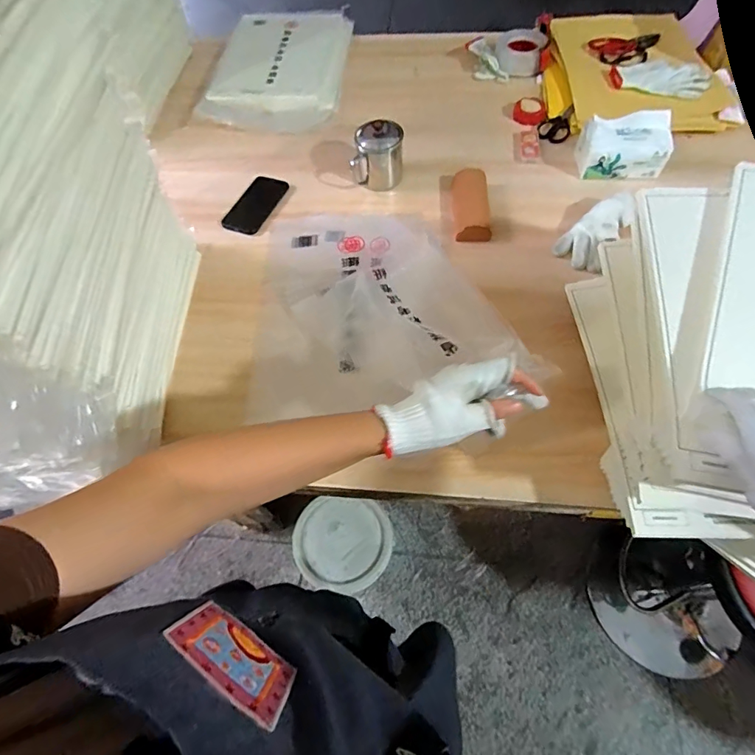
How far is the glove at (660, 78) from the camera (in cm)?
93.6
